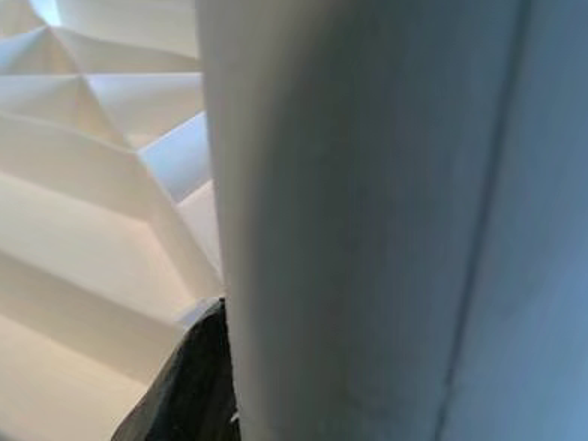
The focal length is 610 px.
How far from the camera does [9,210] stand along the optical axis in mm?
221

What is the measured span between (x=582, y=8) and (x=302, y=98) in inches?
0.81

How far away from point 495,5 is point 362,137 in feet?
0.043

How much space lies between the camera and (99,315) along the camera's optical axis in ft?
0.570

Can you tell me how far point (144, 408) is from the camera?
0.068m

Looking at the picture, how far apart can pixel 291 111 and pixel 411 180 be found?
11 mm

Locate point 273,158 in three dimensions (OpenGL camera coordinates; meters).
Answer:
(-0.002, 0.005, -0.051)

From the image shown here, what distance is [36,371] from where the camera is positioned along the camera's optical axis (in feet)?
0.528

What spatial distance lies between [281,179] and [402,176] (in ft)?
0.035

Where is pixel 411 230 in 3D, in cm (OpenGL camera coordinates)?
(0.9, -0.1, -4.7)

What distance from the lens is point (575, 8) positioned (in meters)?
0.039

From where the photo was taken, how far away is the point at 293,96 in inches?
1.86

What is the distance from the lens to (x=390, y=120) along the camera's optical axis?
0.145 feet

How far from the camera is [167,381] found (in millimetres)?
68

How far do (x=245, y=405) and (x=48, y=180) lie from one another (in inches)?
7.98

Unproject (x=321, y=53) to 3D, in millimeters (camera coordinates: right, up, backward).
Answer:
(2, 12, -45)

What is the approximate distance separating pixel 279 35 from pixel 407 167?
0.045 ft

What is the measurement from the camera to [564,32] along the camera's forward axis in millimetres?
39
